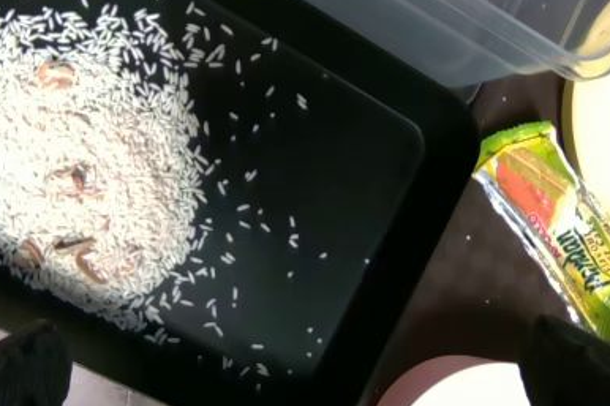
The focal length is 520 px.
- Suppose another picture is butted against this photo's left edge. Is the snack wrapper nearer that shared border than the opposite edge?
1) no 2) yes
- 1
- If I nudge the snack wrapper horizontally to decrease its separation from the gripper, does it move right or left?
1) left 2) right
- 1
